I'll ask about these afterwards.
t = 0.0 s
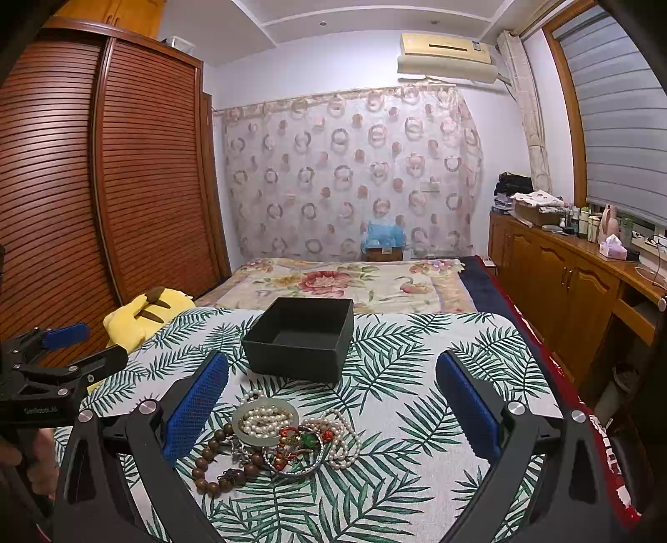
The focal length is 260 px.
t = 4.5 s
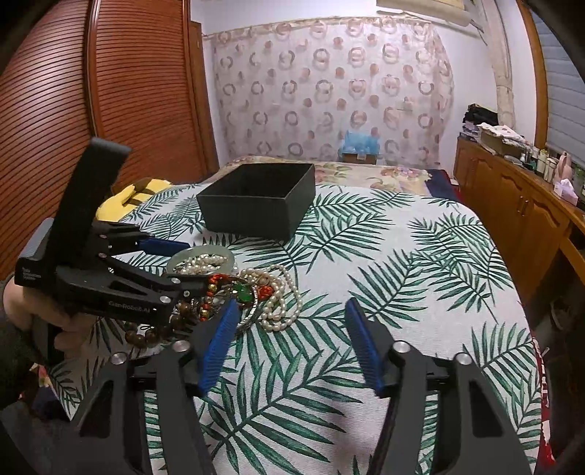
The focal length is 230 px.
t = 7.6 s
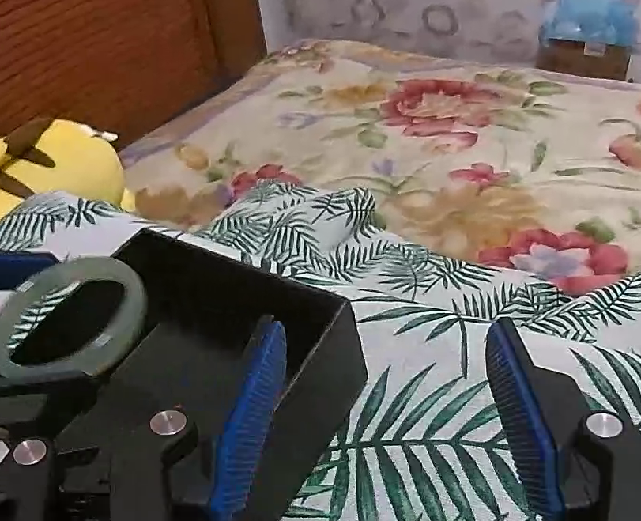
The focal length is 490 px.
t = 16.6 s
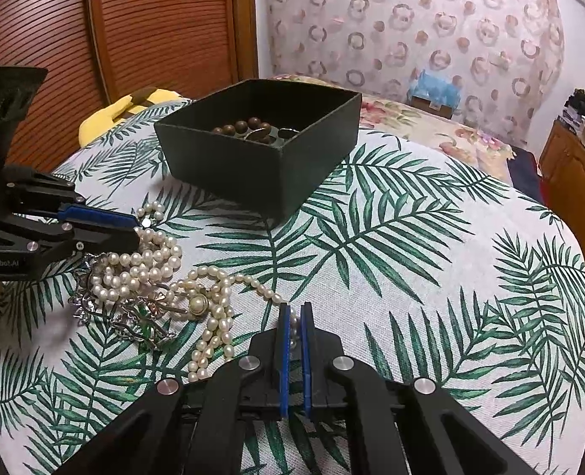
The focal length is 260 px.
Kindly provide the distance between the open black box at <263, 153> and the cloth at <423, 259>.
0.4 ft
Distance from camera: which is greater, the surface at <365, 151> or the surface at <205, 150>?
the surface at <365, 151>
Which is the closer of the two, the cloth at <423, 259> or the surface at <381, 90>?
the cloth at <423, 259>
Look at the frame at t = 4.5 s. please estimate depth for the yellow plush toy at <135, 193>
2.2 ft
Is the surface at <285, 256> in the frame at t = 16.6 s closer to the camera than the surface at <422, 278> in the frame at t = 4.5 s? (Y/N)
Y
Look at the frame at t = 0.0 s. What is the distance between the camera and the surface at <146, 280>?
2.9 ft
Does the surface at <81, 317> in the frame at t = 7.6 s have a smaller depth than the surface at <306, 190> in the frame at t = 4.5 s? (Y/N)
Y
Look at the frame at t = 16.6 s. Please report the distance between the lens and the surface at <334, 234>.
0.5 ft
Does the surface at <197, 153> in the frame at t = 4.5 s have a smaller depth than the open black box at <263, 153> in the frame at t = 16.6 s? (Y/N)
N
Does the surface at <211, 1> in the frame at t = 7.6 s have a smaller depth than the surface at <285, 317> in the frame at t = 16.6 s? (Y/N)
N
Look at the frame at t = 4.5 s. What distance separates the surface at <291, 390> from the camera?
0.4 ft
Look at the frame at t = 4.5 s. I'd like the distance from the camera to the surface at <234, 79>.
5.8 ft
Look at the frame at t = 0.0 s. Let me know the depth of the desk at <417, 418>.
0.8 ft
